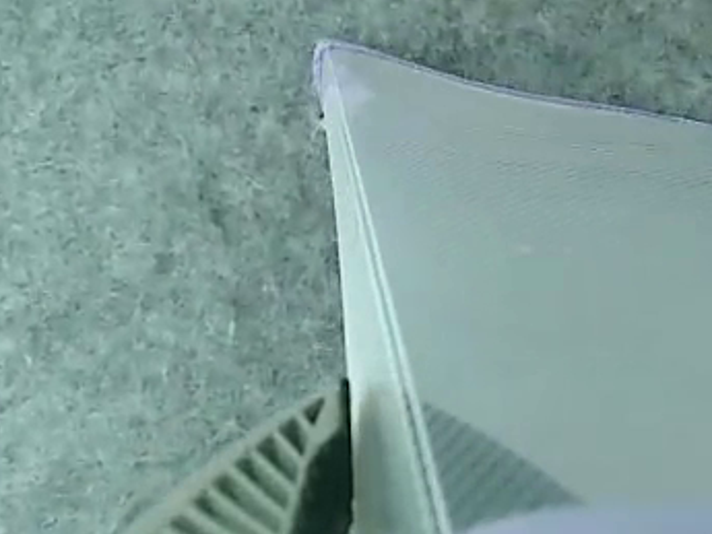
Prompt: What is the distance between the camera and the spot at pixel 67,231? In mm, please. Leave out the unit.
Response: 264

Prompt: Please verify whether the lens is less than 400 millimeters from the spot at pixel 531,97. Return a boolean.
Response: true

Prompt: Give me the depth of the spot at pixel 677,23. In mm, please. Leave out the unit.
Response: 278

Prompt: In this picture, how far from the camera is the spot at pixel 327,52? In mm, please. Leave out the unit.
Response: 269

